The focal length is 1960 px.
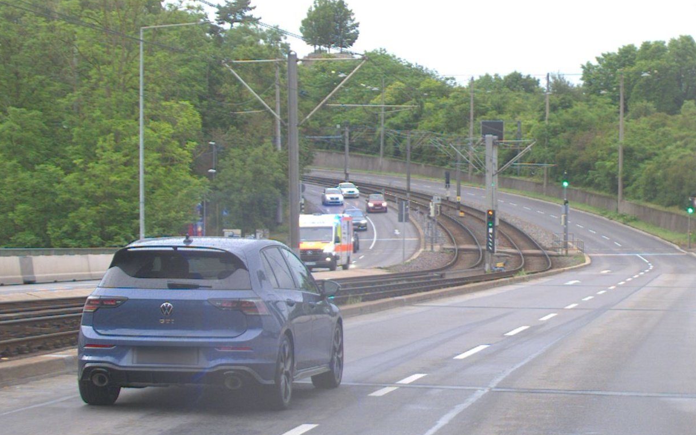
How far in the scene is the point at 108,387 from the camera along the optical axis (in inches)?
606

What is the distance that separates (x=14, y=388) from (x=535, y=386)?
508 centimetres

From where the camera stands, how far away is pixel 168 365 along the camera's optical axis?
15.1 metres

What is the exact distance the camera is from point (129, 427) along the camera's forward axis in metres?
14.7

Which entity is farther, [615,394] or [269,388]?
[615,394]

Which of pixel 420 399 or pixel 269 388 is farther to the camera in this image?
pixel 420 399

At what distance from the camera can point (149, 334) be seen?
1533 centimetres

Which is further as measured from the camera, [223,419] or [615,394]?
[615,394]

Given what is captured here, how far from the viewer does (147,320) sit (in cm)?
1536

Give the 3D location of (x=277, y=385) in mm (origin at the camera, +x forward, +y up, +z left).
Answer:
(15574, -1325, 559)

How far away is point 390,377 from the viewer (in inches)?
796

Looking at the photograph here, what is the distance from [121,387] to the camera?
15.4 m

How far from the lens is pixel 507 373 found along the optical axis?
68.3ft

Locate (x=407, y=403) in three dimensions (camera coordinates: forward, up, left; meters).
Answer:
(17.04, -1.60, -0.52)

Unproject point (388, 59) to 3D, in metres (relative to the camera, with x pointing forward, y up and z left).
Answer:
(51.65, 4.11, -1.08)

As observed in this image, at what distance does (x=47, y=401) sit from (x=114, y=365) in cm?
181

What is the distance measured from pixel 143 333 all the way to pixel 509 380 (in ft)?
19.0

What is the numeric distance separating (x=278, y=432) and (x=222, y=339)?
1.16 meters

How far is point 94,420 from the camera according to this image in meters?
15.2

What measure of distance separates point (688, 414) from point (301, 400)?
3387 mm

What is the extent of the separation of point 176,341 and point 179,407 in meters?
1.19
